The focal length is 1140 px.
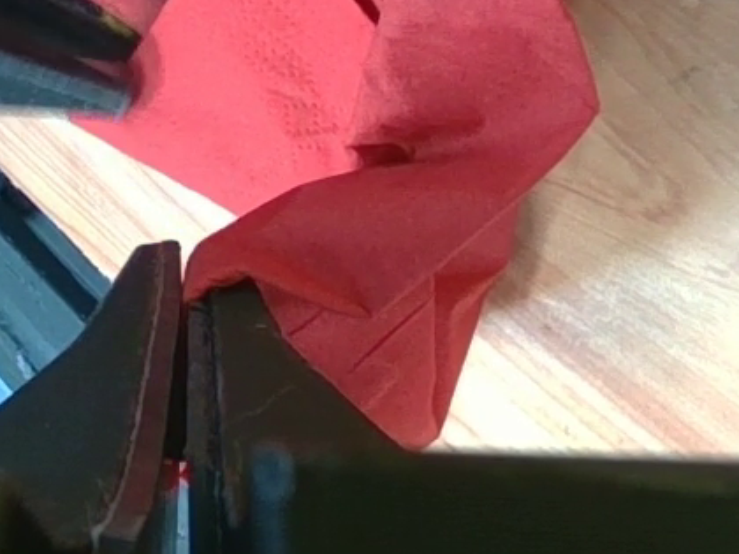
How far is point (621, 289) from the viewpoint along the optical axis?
18.3cm

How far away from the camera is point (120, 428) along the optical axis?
86 mm

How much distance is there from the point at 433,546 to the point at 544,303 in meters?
0.166

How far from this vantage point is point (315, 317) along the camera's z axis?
5.68 inches

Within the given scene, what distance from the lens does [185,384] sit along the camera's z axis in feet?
0.330

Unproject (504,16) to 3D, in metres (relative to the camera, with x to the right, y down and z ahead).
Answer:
(0.016, -0.033, 0.144)

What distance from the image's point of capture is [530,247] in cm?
19.3

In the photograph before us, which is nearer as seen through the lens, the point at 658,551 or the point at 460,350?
the point at 658,551

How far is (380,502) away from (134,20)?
0.721ft

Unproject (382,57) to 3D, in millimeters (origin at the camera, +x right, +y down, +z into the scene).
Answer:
(2, -31, 159)

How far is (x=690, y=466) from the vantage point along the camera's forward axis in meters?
0.037

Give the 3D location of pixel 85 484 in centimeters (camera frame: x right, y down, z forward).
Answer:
(-1.9, 1.3, 7.4)

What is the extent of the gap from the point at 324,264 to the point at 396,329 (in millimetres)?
21

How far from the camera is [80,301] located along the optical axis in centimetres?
38.8

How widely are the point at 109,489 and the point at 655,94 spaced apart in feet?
0.347

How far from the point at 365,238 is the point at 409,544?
0.114m

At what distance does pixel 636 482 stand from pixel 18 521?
0.020 metres

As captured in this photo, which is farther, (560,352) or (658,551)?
(560,352)

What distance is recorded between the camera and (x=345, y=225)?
147 millimetres

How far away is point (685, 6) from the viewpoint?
0.144m
